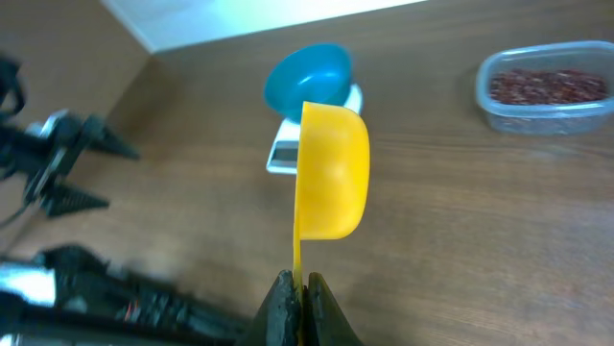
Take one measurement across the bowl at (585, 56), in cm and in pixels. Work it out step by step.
Actual size ≈ 12.4 cm
Edges: (544, 45), (544, 134)
Size in the image = 134 − 45 = 89 px
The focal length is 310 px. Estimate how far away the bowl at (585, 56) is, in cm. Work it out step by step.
Depth = focal length × actual size ÷ size in the image = 310 × 12.4 ÷ 89 = 43.2 cm
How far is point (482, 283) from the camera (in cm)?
37.5
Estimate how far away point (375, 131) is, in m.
0.561
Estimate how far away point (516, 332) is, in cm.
33.8
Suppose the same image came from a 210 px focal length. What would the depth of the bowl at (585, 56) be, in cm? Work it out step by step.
Depth = focal length × actual size ÷ size in the image = 210 × 12.4 ÷ 89 = 29.3 cm
